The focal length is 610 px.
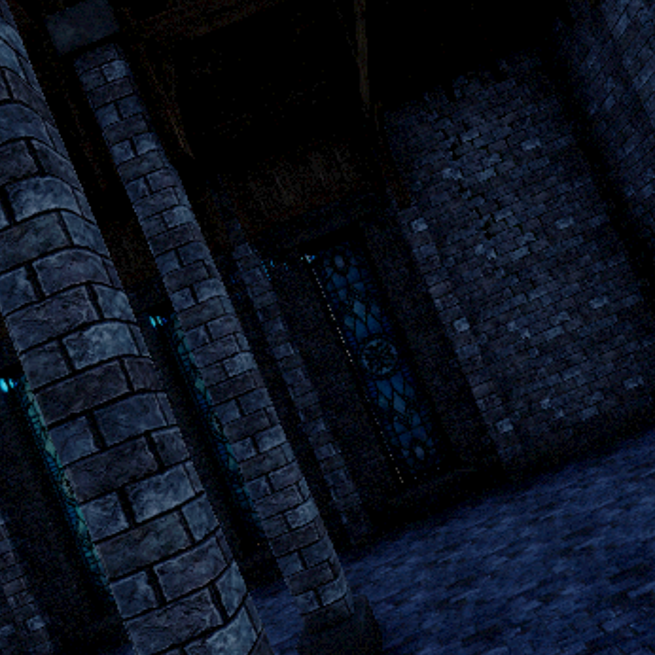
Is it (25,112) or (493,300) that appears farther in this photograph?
(493,300)

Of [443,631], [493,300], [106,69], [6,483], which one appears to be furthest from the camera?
[6,483]

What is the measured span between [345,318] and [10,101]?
8338 mm

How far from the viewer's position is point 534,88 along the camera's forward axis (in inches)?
433

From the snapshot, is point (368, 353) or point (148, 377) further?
point (368, 353)

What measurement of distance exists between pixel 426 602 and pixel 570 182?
7.78 m

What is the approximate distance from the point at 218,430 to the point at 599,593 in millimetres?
7651

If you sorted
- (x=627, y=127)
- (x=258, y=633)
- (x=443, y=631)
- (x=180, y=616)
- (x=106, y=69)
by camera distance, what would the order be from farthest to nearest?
(x=627, y=127) → (x=106, y=69) → (x=443, y=631) → (x=258, y=633) → (x=180, y=616)

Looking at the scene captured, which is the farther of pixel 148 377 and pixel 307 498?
pixel 307 498

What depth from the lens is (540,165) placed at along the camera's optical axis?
35.7 ft

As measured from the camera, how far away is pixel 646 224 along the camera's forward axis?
9895mm

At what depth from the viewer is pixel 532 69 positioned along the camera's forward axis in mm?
11051

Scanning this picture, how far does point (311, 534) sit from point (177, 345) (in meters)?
6.50

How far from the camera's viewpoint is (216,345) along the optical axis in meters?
6.19

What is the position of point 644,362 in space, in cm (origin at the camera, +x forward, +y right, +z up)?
(1036, 568, -65)

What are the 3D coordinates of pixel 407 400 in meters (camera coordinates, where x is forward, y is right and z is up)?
(11.12, 1.53, -1.39)

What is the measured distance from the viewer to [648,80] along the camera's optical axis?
26.2 ft

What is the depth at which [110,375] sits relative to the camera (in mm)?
3110

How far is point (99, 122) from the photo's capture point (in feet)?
21.5

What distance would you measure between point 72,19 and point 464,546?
305 inches

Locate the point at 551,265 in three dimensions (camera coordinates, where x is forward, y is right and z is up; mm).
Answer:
(10673, 4055, 1077)

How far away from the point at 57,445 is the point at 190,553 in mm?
853

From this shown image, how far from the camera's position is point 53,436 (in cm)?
311
